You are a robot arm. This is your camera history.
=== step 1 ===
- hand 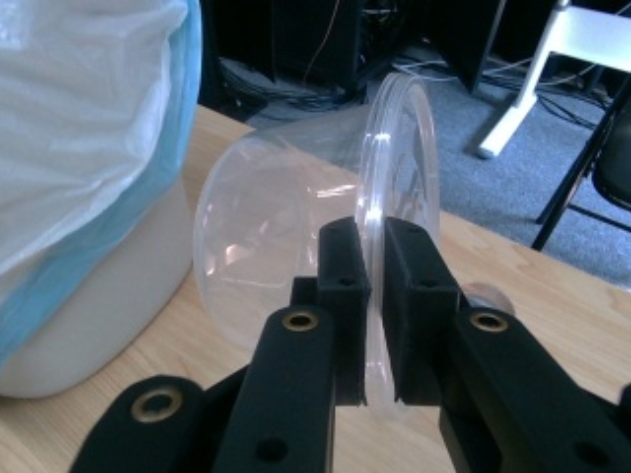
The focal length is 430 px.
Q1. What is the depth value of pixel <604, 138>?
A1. The depth is 766 mm.

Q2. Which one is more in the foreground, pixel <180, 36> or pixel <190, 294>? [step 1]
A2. Closer: pixel <180, 36>

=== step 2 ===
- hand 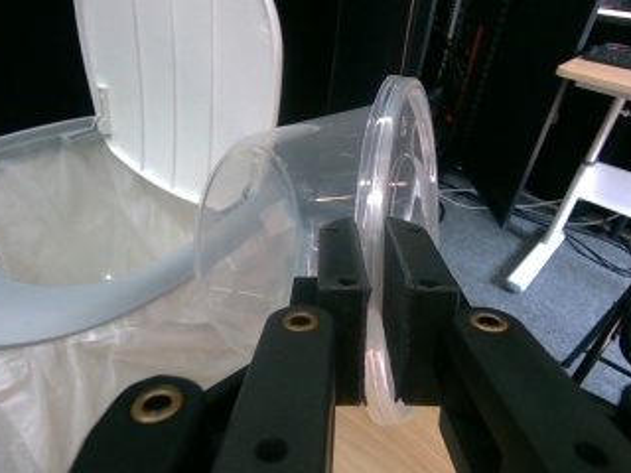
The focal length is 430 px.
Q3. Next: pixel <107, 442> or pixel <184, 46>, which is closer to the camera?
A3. Closer: pixel <107, 442>

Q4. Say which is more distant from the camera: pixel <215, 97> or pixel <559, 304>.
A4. Pixel <559, 304> is more distant.

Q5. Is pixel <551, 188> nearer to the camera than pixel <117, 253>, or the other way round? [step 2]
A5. Pixel <117, 253> is closer to the camera.

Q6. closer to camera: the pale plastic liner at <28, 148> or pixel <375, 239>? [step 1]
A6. Pixel <375, 239> is closer.

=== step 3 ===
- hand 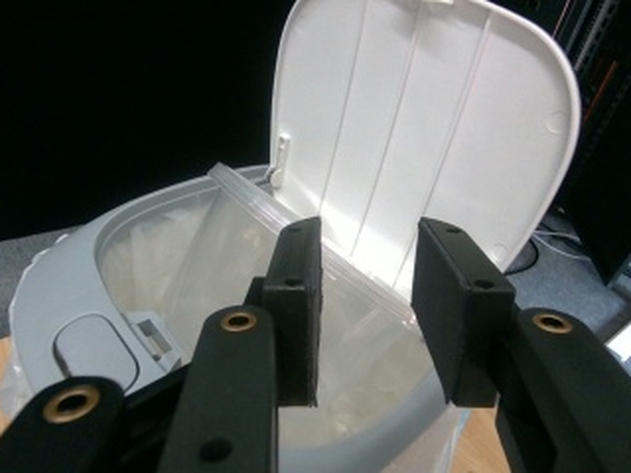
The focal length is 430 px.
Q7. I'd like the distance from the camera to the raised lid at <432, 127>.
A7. Approximately 197 mm.

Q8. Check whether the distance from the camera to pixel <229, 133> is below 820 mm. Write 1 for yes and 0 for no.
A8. 0

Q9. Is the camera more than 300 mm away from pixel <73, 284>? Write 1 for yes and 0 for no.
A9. 0

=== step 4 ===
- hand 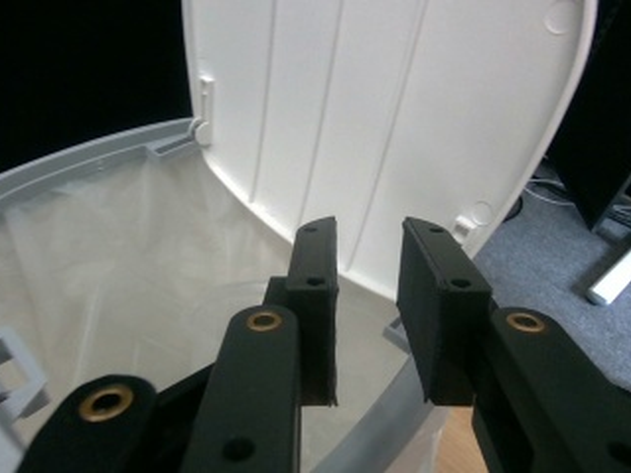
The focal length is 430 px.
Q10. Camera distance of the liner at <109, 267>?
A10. It's roughly 239 mm from the lens.

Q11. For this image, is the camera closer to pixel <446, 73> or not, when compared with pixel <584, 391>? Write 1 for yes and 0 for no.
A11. 0

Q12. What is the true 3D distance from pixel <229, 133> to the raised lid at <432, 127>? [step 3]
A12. About 1230 mm.

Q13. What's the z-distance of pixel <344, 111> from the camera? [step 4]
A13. The camera is 164 mm from pixel <344, 111>.

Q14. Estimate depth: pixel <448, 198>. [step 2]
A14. Estimated at 1997 mm.

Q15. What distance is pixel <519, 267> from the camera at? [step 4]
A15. Approximately 1435 mm.

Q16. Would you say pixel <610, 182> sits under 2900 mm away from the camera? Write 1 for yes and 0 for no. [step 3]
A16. 1

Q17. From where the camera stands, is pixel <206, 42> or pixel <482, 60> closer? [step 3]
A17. Pixel <482, 60> is the nearer one.

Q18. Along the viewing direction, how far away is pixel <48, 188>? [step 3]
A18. Estimated at 1161 mm.

